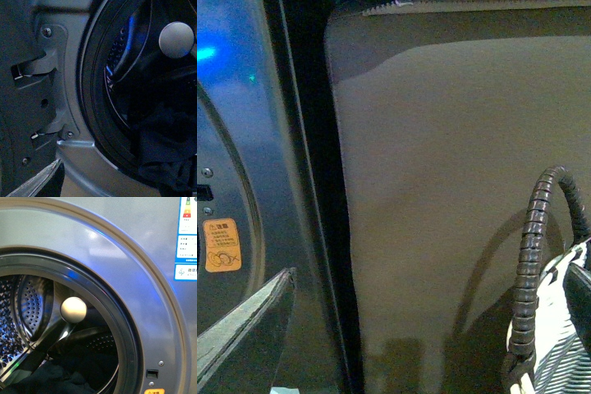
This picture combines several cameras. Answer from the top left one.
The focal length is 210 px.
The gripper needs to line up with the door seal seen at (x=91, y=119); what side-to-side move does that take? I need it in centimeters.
It's 6.6 centimeters to the left.
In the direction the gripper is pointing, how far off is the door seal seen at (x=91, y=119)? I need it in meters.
About 0.207 meters along the axis.
